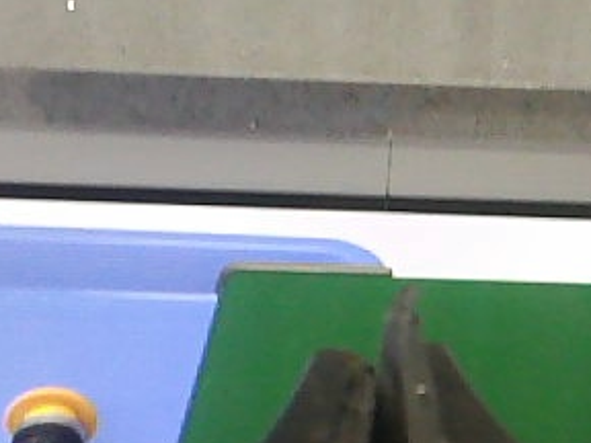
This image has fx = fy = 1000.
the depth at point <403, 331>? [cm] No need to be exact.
Depth: 11 centimeters.

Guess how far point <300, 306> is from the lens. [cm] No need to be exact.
Roughly 44 centimeters from the viewpoint.

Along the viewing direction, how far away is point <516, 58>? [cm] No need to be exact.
I'd say 62 centimeters.

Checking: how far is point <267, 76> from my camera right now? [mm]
The depth is 597 millimeters.

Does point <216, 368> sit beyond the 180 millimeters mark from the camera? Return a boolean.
true

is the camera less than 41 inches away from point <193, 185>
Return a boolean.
true

